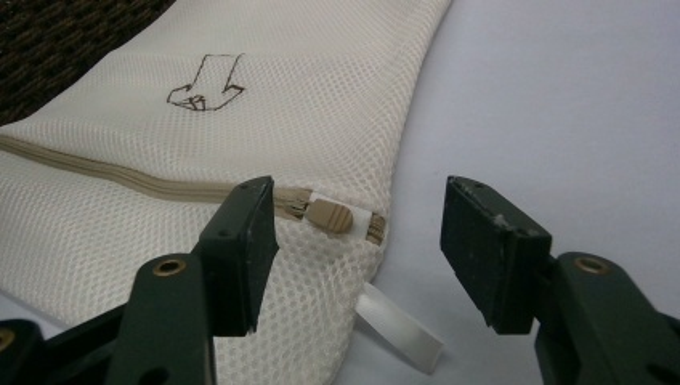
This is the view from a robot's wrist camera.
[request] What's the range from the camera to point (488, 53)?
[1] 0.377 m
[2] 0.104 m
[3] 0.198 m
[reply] [3] 0.198 m
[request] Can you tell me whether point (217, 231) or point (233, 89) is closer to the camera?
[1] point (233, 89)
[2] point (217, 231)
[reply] [2] point (217, 231)
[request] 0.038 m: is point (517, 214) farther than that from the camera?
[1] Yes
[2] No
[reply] [1] Yes
